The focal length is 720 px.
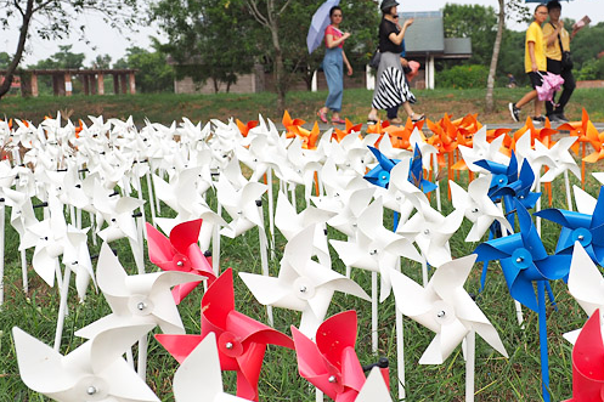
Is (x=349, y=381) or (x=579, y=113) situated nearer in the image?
(x=349, y=381)

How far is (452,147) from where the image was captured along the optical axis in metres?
4.98

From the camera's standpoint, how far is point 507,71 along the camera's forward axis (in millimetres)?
48934

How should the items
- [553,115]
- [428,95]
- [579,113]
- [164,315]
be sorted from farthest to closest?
1. [428,95]
2. [579,113]
3. [553,115]
4. [164,315]

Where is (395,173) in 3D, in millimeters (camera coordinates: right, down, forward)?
(421, -125, 3225)

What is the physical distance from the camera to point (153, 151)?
5077mm

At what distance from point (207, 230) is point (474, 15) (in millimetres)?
54574

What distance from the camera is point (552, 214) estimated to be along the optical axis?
232cm

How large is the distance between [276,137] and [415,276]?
1.65 metres

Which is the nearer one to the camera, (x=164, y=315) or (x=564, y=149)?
(x=164, y=315)

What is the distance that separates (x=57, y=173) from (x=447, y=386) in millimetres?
2530

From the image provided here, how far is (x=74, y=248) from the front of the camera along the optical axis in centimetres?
264

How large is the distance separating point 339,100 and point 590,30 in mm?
62347

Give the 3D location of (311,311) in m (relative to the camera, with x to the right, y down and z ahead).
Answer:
(0.03, 0.32, 2.10)

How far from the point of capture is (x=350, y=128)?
17.0 feet

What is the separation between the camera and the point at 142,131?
6.03 metres

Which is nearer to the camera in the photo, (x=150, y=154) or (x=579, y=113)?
(x=150, y=154)

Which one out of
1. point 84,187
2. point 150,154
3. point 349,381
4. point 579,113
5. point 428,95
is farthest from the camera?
point 428,95

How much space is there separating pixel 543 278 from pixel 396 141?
312cm

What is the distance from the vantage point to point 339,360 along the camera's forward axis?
1648 millimetres

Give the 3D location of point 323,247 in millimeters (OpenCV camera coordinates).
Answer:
(77, 161, 2508)

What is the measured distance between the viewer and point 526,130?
426cm

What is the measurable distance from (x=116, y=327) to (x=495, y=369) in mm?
1731
